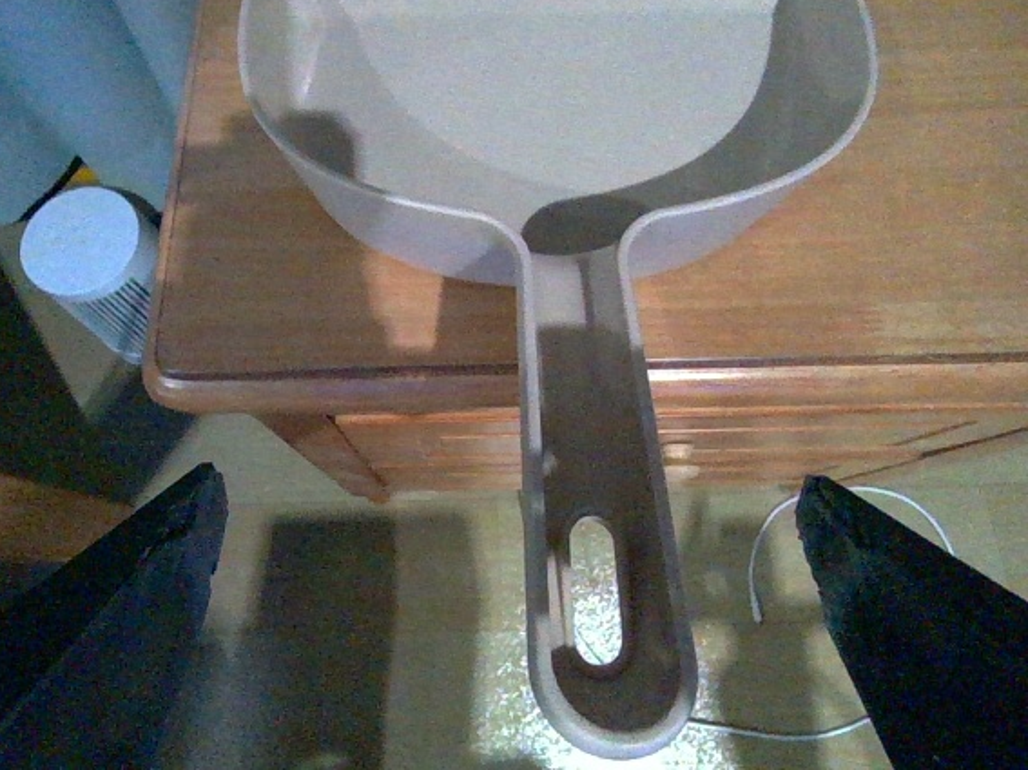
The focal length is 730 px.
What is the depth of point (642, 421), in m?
0.16
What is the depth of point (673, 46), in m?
0.30
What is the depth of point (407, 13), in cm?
31.2
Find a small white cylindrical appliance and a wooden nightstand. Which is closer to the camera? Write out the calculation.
Small white cylindrical appliance: pixel (87, 245), depth ≈ 64.5 cm
Wooden nightstand: pixel (849, 343), depth ≈ 25.8 cm
Comparison: 25.8 < 64.5
Answer: wooden nightstand
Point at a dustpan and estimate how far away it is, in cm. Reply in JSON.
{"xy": [562, 134], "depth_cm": 29.0}
